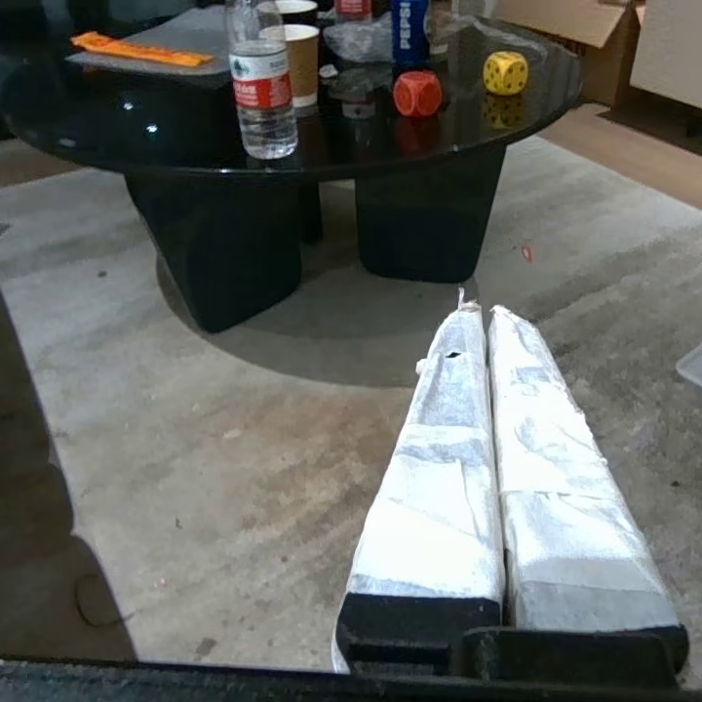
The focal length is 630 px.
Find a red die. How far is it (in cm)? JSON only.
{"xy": [416, 91], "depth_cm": 85.8}
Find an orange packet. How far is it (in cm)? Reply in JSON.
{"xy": [99, 45], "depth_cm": 111.1}
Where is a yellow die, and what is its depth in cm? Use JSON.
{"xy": [507, 64], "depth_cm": 93.5}
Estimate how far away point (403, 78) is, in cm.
86.5
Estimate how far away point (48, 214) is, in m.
1.571
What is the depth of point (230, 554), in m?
0.849
